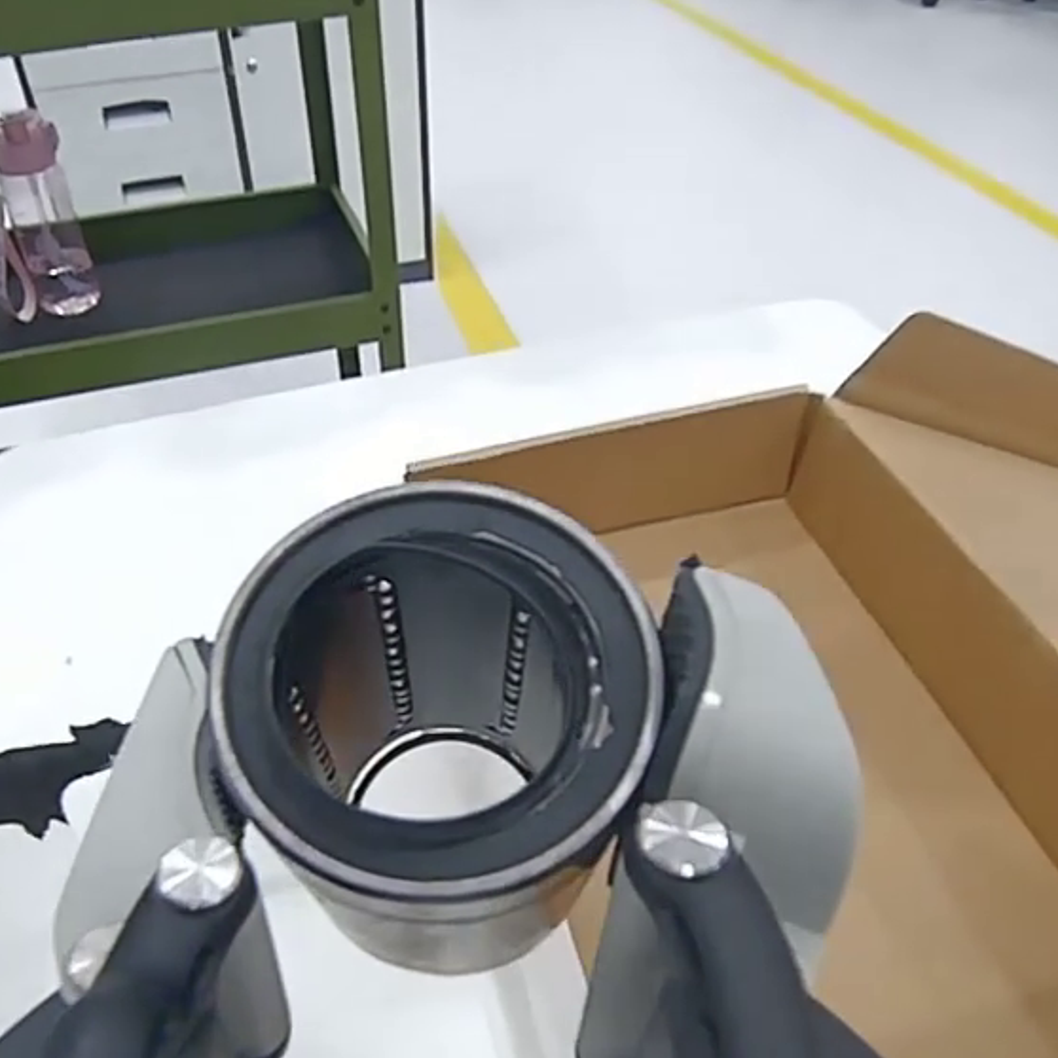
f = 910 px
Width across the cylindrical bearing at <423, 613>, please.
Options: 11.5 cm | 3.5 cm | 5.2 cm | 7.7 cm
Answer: 5.2 cm
